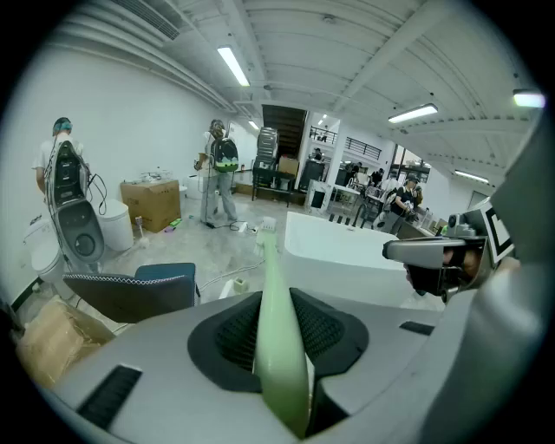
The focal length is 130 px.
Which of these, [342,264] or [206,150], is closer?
[342,264]

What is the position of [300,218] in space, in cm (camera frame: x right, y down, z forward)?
(24.2, -4.8, 136.5)

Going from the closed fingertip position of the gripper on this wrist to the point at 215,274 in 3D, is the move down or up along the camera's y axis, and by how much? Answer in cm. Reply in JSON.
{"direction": "down", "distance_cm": 44.5}

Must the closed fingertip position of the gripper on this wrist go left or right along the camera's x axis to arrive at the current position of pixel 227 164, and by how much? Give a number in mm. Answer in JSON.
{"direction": "left", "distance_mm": 620}

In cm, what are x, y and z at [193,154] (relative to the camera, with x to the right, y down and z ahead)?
(-203.1, -165.3, 267.2)

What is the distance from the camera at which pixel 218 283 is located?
3.504ft

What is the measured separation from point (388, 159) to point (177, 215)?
1093.1cm

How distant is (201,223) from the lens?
6.227ft

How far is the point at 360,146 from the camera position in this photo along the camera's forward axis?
6.985m

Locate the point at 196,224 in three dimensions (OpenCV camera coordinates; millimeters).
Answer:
(-1250, 24, 1844)

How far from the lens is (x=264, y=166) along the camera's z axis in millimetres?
3273

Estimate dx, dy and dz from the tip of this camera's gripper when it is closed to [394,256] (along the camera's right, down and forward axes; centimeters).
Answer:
(15.0, -0.8, 3.1)

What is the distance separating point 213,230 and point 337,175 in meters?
3.616

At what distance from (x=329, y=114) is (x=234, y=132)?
3.508 meters

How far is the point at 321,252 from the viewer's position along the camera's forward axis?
4.640ft

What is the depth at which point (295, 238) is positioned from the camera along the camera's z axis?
139.8 centimetres

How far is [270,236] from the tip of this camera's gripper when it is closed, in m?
0.214

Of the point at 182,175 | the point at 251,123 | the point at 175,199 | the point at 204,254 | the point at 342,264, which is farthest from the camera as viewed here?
the point at 251,123

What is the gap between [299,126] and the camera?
3.606m

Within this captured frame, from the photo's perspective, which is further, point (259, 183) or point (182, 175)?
point (259, 183)

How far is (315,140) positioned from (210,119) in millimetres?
5434

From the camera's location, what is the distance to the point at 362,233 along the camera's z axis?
1331mm

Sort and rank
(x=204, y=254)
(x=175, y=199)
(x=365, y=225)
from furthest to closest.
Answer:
(x=365, y=225) → (x=175, y=199) → (x=204, y=254)

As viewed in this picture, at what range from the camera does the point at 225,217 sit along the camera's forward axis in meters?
2.234

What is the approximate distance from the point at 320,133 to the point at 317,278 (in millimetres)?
7691

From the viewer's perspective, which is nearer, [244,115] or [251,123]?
[244,115]

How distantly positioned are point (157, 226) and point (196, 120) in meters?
2.603
